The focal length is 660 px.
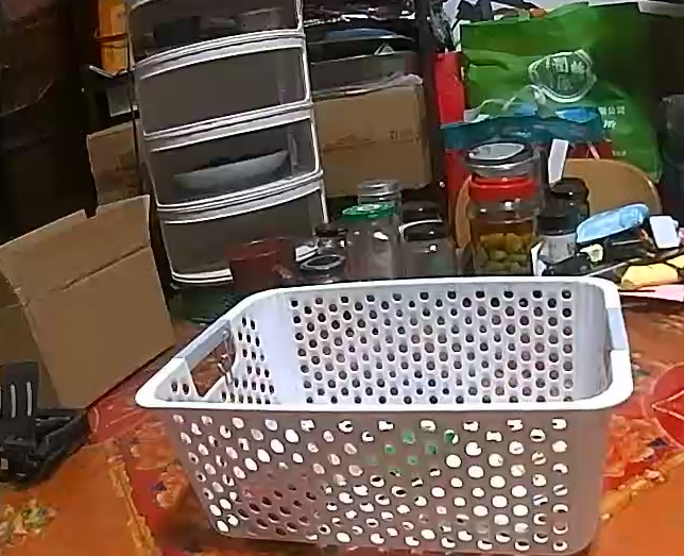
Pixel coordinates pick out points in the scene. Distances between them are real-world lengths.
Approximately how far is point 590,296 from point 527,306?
0.05 meters

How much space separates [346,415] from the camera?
34.1cm

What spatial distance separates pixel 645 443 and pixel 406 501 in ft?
0.73

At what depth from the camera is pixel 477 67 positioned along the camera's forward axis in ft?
4.26

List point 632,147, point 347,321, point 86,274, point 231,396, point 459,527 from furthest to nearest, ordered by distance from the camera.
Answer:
point 632,147
point 86,274
point 347,321
point 231,396
point 459,527

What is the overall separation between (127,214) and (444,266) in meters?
0.39

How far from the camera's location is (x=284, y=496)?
38.7 cm

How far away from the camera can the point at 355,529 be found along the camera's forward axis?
0.38 metres

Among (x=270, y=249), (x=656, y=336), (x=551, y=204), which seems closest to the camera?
(x=656, y=336)

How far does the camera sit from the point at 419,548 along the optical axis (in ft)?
1.23

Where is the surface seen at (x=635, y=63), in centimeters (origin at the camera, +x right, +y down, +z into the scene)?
(55.2, -45.6, 116.8)

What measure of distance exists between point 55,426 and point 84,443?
0.04 metres

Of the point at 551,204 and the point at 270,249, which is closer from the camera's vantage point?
the point at 270,249

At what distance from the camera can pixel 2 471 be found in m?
0.58

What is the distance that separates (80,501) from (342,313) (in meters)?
0.29

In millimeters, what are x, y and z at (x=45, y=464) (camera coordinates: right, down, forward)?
(-300, 163, 582)

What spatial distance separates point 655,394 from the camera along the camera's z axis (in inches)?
20.65

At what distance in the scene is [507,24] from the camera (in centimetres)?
122.6

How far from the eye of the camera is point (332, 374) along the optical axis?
0.57 metres

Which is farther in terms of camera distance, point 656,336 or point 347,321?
point 656,336

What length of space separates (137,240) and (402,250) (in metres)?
0.32

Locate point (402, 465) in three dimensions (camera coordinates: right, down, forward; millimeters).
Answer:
(32, 102, 346)

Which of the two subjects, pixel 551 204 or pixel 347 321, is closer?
pixel 347 321
